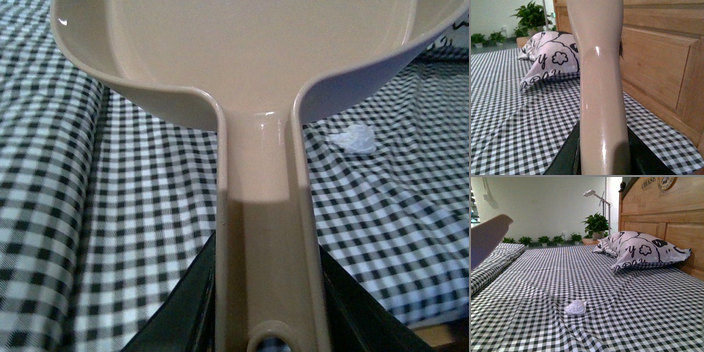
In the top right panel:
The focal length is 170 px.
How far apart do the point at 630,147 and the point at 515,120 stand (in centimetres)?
52.9

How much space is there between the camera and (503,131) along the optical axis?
497 mm

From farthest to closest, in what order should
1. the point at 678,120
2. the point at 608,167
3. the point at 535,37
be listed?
the point at 535,37 → the point at 678,120 → the point at 608,167

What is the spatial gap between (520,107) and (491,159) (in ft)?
0.706

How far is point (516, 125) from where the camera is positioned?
0.526 m

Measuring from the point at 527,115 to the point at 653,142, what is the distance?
39.6 centimetres

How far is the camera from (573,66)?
0.745 metres

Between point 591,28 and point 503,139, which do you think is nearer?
point 591,28

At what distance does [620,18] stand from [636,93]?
0.542 m

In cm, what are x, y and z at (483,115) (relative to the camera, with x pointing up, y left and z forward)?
(-9.8, 35.9, 58.5)

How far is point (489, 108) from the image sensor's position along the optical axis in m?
0.623

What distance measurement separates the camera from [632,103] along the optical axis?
61.7 cm

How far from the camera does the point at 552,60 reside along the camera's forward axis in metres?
0.718

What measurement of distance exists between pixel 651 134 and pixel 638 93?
0.596ft

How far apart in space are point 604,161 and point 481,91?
840mm

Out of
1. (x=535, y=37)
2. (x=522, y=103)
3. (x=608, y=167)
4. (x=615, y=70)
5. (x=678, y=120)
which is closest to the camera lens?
(x=608, y=167)

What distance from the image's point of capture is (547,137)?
472 millimetres

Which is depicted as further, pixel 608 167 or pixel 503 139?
pixel 503 139

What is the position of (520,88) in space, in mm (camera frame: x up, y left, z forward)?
(-5, 273, 699)

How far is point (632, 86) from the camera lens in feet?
2.096

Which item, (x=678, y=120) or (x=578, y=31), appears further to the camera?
(x=678, y=120)

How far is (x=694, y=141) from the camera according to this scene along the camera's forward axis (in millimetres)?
421

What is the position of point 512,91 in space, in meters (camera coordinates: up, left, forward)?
(-0.018, 0.324, 0.738)
